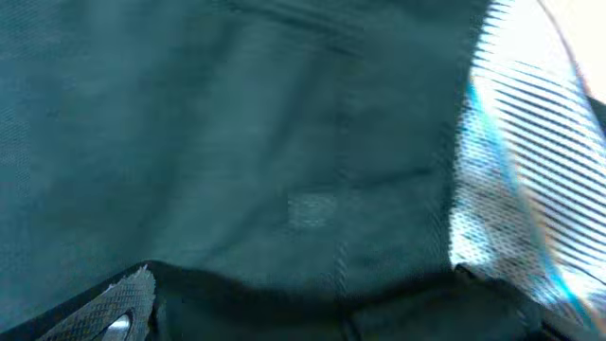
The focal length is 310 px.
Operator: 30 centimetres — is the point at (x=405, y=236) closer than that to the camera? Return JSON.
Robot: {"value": true}
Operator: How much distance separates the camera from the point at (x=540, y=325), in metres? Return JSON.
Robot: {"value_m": 0.062}
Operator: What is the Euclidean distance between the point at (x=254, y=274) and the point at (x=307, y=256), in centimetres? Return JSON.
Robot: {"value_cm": 1.9}
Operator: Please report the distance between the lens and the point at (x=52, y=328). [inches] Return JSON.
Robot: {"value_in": 2.3}
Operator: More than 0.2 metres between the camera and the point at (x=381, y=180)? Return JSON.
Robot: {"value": false}
